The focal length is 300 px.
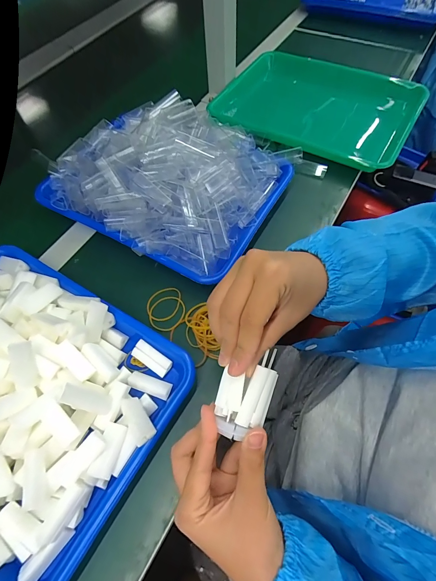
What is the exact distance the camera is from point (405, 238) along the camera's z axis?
30.8 cm

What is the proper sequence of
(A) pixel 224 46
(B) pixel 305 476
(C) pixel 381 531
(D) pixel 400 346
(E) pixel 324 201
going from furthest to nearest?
(A) pixel 224 46 > (E) pixel 324 201 > (B) pixel 305 476 > (D) pixel 400 346 > (C) pixel 381 531

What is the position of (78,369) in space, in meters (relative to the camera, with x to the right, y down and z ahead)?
(-0.143, 0.080, 0.305)

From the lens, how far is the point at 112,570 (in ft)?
0.85

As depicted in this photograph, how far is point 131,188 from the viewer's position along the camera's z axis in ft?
1.28

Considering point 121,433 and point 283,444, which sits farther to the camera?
point 283,444

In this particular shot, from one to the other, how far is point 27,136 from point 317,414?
58.84 inches

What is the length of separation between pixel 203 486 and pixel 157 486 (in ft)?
0.32

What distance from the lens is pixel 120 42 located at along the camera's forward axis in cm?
92.8

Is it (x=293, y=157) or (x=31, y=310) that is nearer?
(x=31, y=310)

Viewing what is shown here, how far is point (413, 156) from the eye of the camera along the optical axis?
93.1 cm

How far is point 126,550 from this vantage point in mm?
267

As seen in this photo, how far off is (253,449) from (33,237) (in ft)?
5.24

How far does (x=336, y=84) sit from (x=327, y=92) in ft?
0.07

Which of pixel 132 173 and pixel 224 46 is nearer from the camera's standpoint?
pixel 132 173

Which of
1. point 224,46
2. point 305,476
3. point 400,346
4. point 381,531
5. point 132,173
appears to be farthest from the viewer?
point 224,46

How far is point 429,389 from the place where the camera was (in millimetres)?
243

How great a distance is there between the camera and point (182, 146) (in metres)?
0.37

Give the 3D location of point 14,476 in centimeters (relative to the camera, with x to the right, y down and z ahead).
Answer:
(-18.0, 16.5, 26.4)

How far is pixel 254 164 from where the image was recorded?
43.6cm

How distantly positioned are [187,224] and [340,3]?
71.4 centimetres

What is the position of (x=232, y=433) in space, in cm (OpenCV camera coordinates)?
(1.1, 10.4, 21.7)

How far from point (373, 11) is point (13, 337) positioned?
962 millimetres
